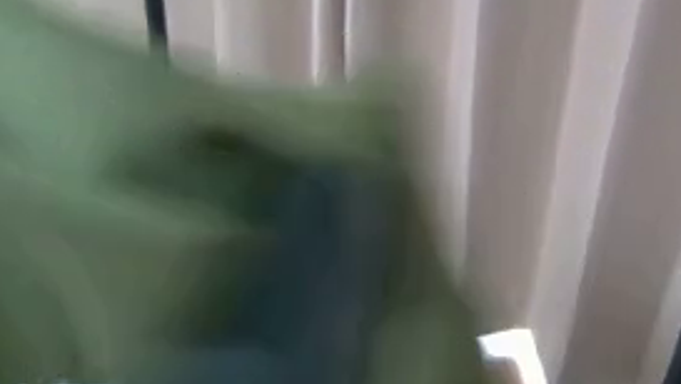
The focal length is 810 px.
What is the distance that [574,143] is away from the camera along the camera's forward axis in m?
0.879

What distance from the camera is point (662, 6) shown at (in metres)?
0.709

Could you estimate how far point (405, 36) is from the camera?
0.917m

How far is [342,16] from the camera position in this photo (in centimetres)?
92.4

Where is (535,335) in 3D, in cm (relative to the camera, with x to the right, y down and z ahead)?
(27.0, 20.0, 111.5)

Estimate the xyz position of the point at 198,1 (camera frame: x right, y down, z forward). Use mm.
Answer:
(-174, -241, 1062)

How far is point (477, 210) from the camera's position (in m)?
0.950

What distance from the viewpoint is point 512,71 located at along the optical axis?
31.97 inches

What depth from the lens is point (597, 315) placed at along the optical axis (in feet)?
3.283

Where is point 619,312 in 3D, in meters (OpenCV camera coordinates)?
(0.341, 0.151, 0.963)

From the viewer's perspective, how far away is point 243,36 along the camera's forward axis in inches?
41.19

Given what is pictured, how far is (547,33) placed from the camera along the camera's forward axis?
78.3cm
